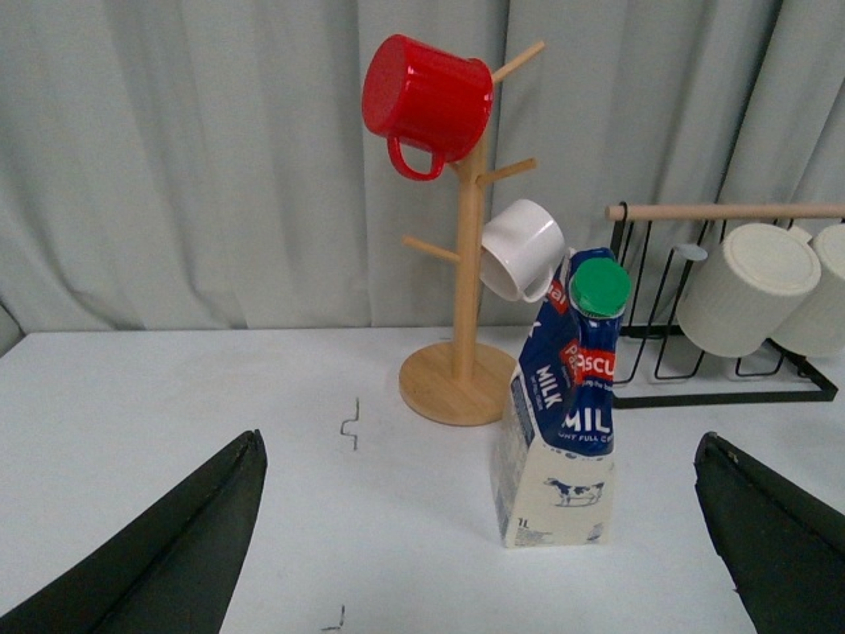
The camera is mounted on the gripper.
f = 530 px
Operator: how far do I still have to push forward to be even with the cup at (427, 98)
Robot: 283 millimetres
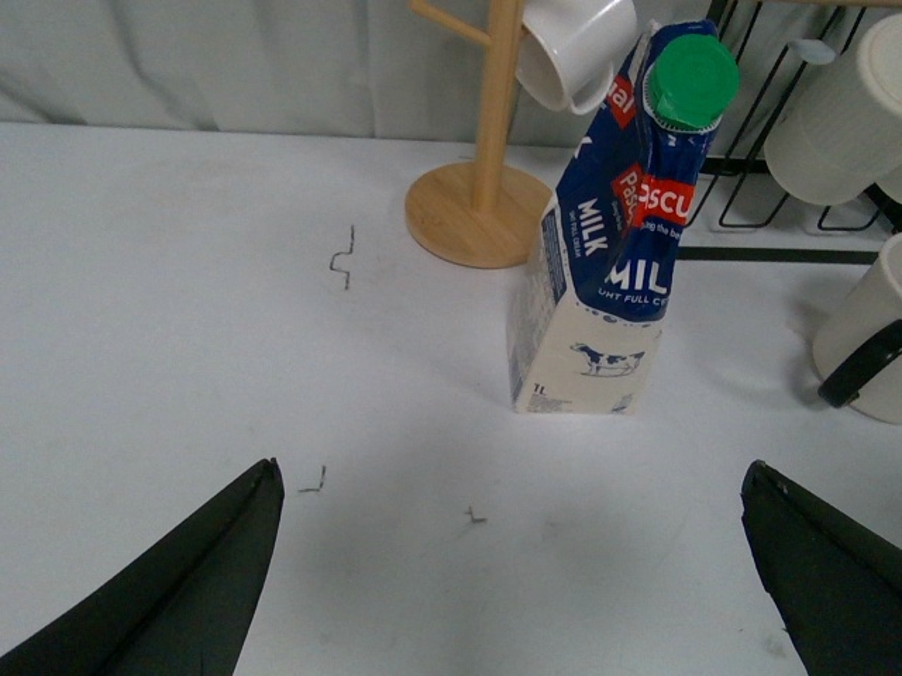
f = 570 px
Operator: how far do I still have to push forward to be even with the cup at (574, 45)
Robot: 310 millimetres
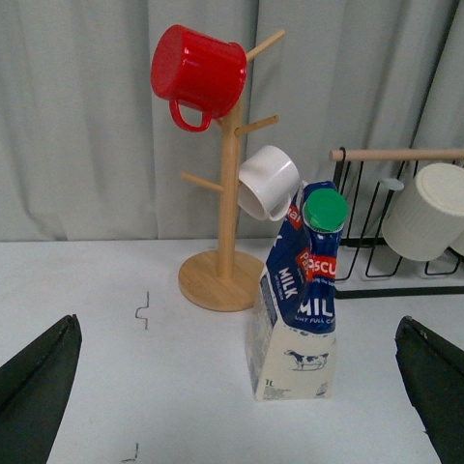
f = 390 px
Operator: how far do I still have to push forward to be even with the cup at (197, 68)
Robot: 283 millimetres
